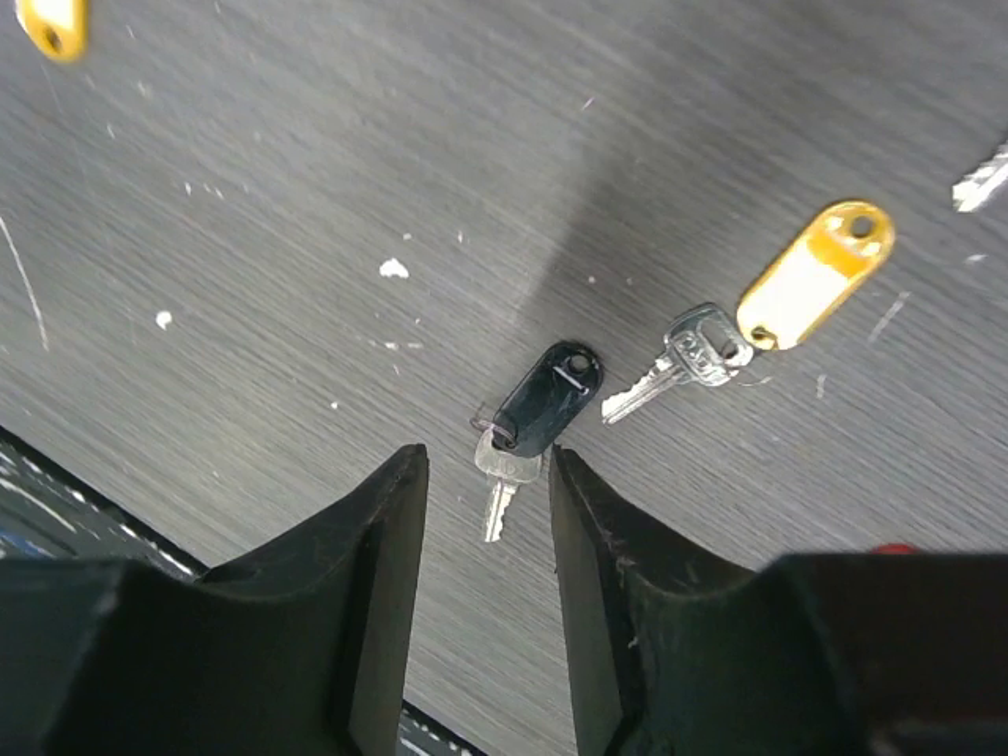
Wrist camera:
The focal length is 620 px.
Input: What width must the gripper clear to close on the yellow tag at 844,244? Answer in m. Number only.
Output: 0.022
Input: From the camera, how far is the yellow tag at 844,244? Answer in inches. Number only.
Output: 6.7
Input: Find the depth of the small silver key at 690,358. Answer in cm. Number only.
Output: 19.5
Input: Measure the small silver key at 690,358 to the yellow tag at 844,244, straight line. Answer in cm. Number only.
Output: 5.3
